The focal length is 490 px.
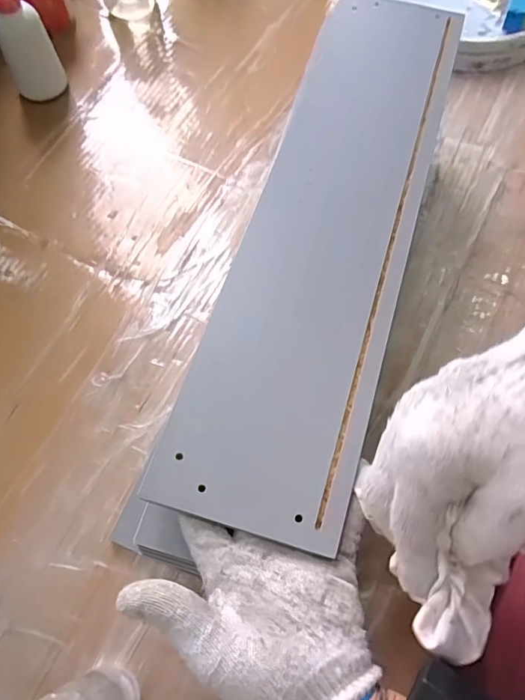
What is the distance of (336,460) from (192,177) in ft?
1.49

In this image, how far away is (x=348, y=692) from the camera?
0.23 metres

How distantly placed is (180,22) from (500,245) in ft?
2.03

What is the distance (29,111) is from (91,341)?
1.323ft

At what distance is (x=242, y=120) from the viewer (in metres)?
0.69

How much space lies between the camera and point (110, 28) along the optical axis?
77.9cm

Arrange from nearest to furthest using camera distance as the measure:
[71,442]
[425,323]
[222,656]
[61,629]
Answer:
[222,656], [61,629], [71,442], [425,323]

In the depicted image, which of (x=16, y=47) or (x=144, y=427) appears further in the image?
(x=16, y=47)

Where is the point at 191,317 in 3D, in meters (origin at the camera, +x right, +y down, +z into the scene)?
(-0.078, -0.031, 0.542)

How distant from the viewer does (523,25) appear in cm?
72.0

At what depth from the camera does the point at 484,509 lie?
205 mm

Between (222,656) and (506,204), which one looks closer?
(222,656)

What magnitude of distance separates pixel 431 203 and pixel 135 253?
364 mm

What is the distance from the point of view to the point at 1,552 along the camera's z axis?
16.99 inches

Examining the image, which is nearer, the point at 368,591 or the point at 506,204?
the point at 368,591

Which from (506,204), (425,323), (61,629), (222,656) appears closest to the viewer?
(222,656)

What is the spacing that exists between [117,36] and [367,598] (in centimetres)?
84.3

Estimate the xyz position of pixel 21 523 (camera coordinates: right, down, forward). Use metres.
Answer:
(-0.226, 0.165, 0.444)

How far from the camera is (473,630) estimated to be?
0.738 ft

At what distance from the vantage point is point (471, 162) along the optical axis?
0.65 meters

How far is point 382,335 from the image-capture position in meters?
0.36

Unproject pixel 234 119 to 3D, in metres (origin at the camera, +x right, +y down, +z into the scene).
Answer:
(-0.036, -0.302, 0.691)

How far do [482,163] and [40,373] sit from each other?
1.939 feet
